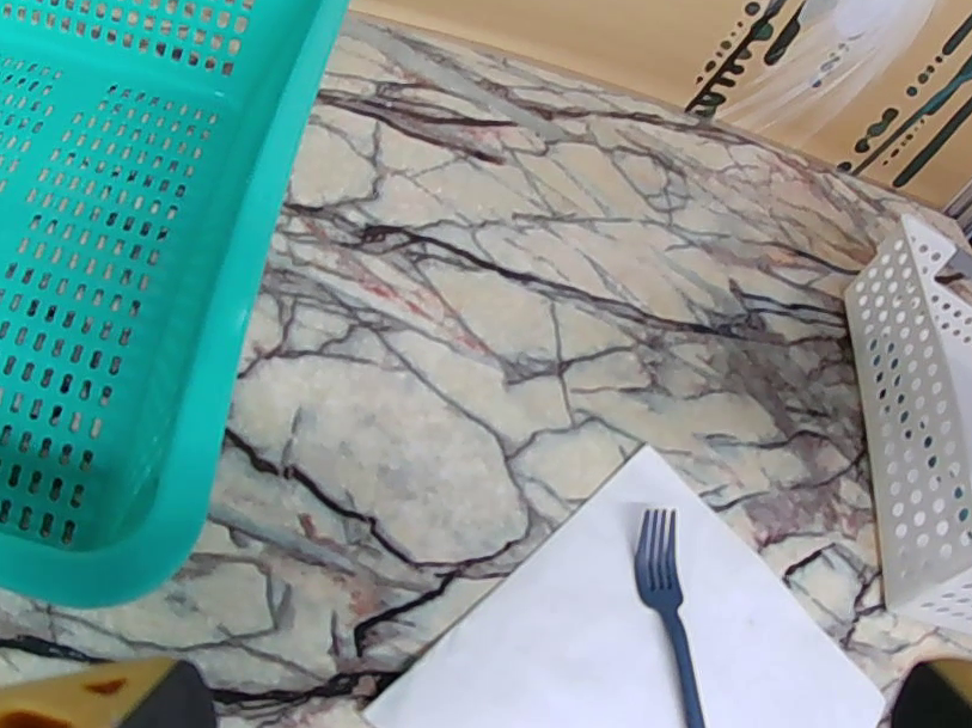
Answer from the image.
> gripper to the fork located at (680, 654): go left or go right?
right
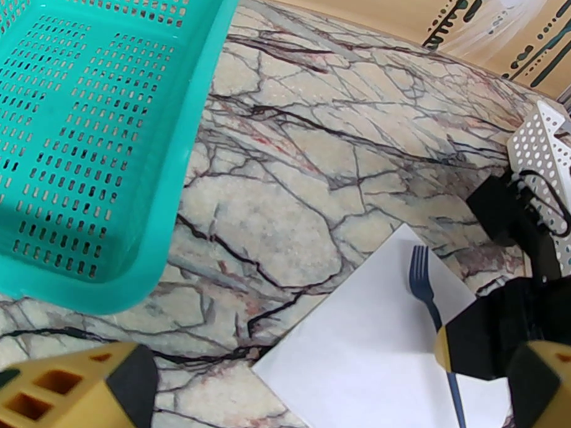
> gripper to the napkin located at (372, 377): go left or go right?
right
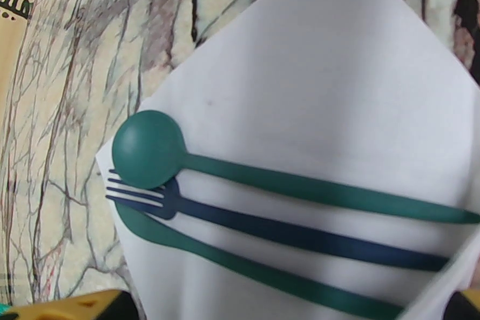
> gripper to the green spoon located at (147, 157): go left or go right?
left
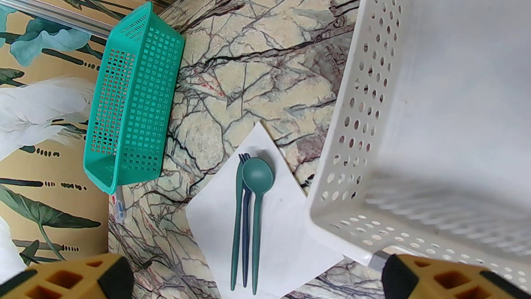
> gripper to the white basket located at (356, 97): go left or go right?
right
